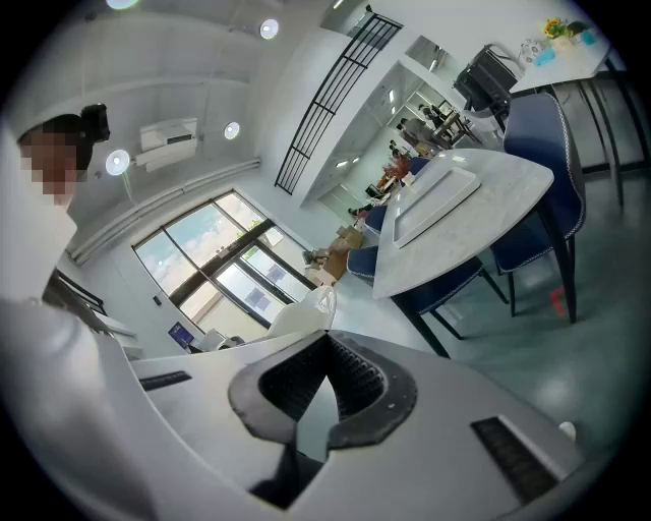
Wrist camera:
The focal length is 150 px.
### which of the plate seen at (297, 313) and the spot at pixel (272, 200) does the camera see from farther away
The spot at pixel (272, 200)

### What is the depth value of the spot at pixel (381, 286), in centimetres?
50.2 centimetres

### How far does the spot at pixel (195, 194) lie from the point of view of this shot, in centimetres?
328.3 centimetres

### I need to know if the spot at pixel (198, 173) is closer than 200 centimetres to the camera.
Nope

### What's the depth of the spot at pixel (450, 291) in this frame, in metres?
0.536 metres

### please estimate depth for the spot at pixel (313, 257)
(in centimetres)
380.4 centimetres

